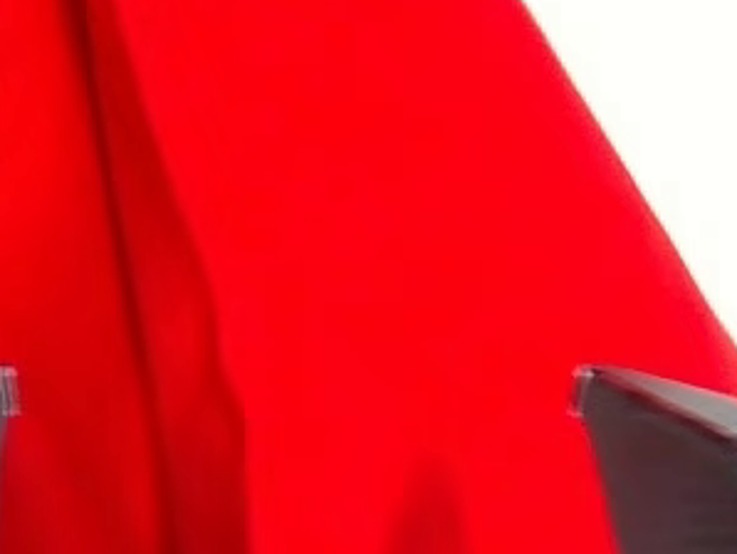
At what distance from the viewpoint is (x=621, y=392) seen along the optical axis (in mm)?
95

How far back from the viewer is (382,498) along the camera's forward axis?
0.125 m

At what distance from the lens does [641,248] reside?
145 mm

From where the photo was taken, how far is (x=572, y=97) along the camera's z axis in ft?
0.518

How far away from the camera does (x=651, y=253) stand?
14.5 cm

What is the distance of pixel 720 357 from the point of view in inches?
5.51

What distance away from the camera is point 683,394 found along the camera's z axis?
3.53 inches

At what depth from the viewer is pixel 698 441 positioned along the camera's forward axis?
0.081 metres

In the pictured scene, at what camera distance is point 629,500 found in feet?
0.310
